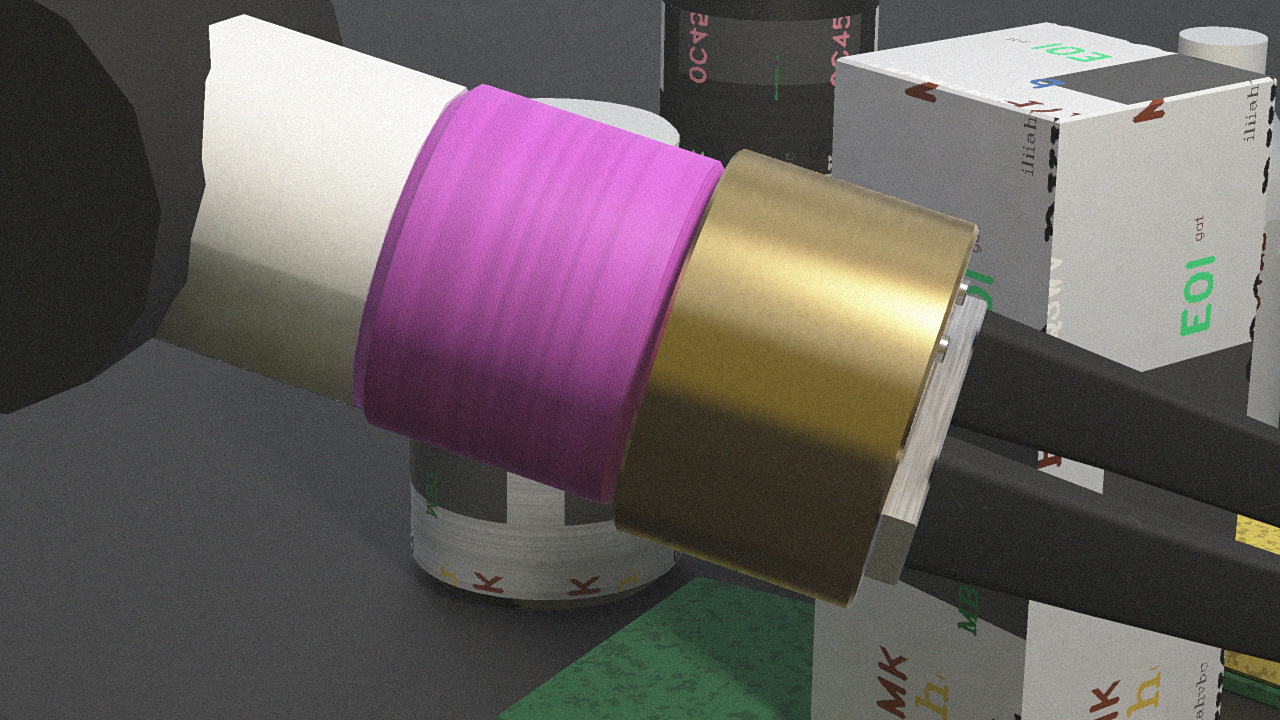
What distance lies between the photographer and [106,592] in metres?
0.867

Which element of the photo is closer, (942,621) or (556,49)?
(942,621)

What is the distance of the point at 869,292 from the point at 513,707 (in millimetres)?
272

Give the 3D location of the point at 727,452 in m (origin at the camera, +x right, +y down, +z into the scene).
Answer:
(0.015, 0.016, 0.478)

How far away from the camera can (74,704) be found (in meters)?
0.794

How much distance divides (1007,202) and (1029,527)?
16.1 cm

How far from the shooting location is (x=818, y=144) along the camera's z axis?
97.2 centimetres

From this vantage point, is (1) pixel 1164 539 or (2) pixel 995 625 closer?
(1) pixel 1164 539

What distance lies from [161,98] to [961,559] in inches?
6.12

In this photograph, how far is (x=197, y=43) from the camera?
1.637 ft

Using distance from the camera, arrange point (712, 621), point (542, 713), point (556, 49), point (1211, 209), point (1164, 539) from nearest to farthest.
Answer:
1. point (1164, 539)
2. point (1211, 209)
3. point (542, 713)
4. point (712, 621)
5. point (556, 49)

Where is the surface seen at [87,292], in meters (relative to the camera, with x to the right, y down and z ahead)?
(-0.094, -0.012, 0.484)

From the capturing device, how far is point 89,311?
485 millimetres

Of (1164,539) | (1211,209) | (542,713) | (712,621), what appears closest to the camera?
(1164,539)

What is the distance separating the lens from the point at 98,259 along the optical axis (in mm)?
481

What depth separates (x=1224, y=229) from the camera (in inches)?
25.22

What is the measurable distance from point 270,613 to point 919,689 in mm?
257

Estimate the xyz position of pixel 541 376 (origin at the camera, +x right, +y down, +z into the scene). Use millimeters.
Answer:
(-17, 3, 485)

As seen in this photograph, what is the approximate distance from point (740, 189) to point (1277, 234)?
0.523m

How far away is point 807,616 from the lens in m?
0.776

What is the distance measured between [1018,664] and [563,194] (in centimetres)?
20.6

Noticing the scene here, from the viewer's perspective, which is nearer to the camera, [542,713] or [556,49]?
[542,713]

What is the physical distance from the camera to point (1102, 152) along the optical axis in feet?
1.994
